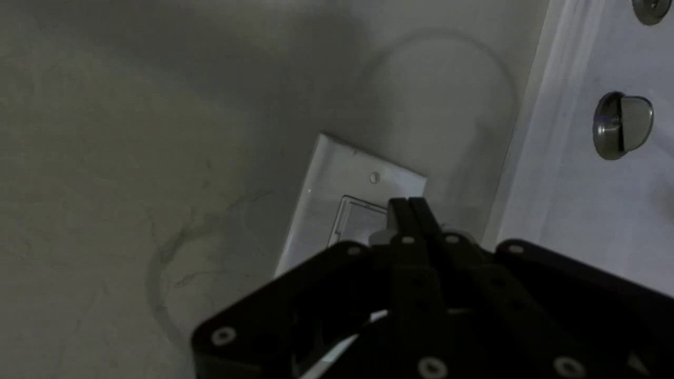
What distance is point (86, 166) from the camera at? Tell me briefly.
Answer: Somewhere near 6.6 inches.
The plate at (337, 177) from point (464, 213), distance? Tell me briefly.
Answer: Looks like 4.1 inches.
Depth of the plate at (337, 177) from the viewer? Tell me briefly.
Answer: I'd say 8.7 inches.
Is point (464, 213) or is point (290, 193) the farther one from the camera? Tell me briefly.
Answer: Point (464, 213), by depth.
Depth to point (533, 122), please. Tell me briefly.
Answer: It's roughly 11.4 inches from the lens.
Of point (110, 264) and point (482, 76), is the latter farther from the camera?
Answer: yes
